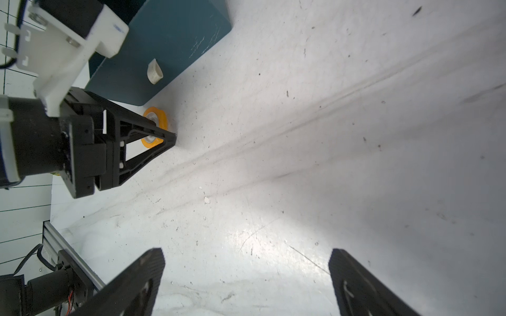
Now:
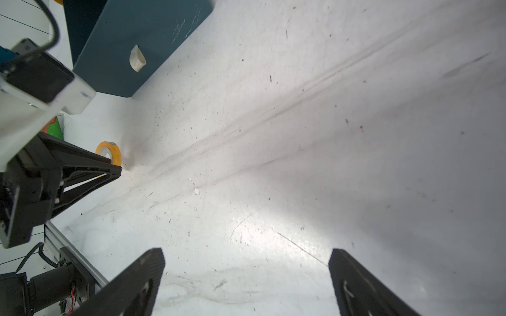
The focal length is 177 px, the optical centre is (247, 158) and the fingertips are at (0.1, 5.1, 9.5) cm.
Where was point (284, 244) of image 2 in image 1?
[297, 258]
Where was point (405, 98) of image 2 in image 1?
[423, 120]
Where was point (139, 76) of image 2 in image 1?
[154, 87]
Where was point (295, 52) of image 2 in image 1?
[313, 69]
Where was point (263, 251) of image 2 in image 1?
[274, 265]
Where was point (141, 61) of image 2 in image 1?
[158, 74]
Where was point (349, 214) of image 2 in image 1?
[365, 231]
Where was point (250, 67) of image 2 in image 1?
[267, 81]
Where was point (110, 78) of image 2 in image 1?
[126, 86]
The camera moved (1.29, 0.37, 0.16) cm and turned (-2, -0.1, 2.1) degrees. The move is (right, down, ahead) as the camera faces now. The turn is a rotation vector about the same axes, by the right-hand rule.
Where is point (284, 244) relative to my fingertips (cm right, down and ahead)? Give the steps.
Match in image 1: (297, 258)
Lens distortion: small
Without the rotation = (297, 258) rotated by (2, 0.1, -2.1) degrees = (300, 248)
Parallax in x = 300 - 284 = 16 px
Pixels from centre = 300 - 247 = 53 px
Depth = (focal length * move right - pixels from centre * move ahead) / parallax = (177 * 1.29 - 53 * 0.16) / 16 = (228.33 - 8.48) / 16 = 219.85 / 16 = 13.7 cm
Right of the camera ≈ 2.9 cm
Down from the camera ≈ 6.3 cm
Offset = (right, down, depth) - fingertips = (2.9, 6.3, 13.7) - (0.1, 5.1, 9.5) = (2.8, 1.2, 4.2) cm
Is that point where the fingertips would close? no
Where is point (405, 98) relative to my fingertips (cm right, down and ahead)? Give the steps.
Match in image 1: (423, 120)
Lens distortion: small
Without the rotation = (423, 120) rotated by (2, 0.1, -2.1) degrees = (424, 107)
Parallax in x = 424 - 405 = 19 px
Pixels from centre = 424 - 247 = 177 px
Depth = (focal length * move right - pixels from centre * move ahead) / parallax = (177 * 1.29 - 177 * 0.16) / 19 = (228.33 - 28.32) / 19 = 200.01 / 19 = 10.5 cm
Right of the camera ≈ 9.4 cm
Down from the camera ≈ -3.3 cm
Offset = (right, down, depth) - fingertips = (9.4, -3.3, 10.5) - (0.1, 5.1, 9.5) = (9.3, -8.4, 1.0) cm
Is that point where the fingertips would close? no
